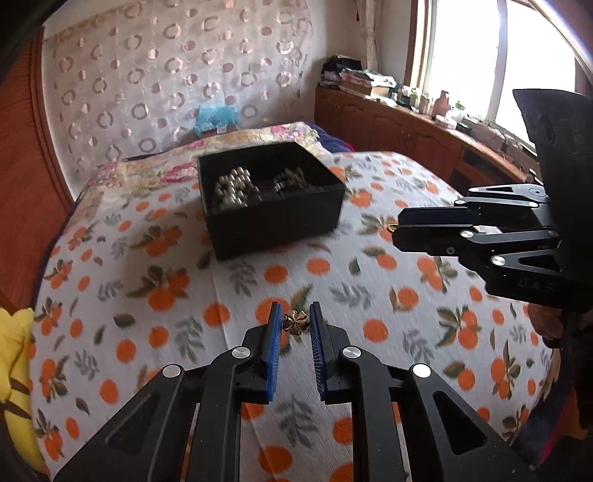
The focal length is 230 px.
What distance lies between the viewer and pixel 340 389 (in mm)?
65

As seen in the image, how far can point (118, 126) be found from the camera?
47.60 inches

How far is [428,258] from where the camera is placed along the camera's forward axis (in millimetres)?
221

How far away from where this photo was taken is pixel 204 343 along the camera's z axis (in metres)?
0.149

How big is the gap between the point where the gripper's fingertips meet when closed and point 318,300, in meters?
0.054

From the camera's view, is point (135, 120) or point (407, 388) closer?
point (407, 388)

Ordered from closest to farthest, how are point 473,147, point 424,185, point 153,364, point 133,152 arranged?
point 153,364 < point 424,185 < point 473,147 < point 133,152

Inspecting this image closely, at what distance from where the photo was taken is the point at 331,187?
19.5cm

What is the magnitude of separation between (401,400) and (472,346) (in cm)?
15.5

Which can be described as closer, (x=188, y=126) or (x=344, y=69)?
(x=344, y=69)

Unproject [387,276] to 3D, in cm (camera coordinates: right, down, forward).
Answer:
(8.6, 2.3, 20.1)

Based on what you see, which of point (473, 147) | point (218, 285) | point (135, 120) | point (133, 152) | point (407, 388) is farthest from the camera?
point (133, 152)

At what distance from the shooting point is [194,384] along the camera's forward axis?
0.212 ft

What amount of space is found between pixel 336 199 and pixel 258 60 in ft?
6.543

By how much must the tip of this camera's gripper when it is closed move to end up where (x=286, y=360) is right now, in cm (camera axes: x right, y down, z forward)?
(-0.6, 4.1, 1.5)

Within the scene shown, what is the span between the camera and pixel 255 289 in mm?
186

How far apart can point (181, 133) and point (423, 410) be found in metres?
2.116

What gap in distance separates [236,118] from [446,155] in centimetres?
160.7

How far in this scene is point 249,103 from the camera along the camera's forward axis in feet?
5.449

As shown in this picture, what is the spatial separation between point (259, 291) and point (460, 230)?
154mm

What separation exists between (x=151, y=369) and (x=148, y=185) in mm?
1000

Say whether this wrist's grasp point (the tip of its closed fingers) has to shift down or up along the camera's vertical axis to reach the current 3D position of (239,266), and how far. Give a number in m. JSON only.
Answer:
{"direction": "up", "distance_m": 0.022}

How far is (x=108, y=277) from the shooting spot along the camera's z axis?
0.178 metres

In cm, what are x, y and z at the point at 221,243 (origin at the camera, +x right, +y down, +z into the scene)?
(-6.3, -0.8, 18.6)

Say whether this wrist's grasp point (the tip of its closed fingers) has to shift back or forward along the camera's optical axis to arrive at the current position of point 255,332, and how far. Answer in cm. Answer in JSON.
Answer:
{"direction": "back", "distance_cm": 3.5}

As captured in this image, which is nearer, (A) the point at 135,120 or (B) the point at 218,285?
(B) the point at 218,285

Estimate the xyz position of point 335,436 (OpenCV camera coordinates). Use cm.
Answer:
(2.5, 11.8, 10.9)
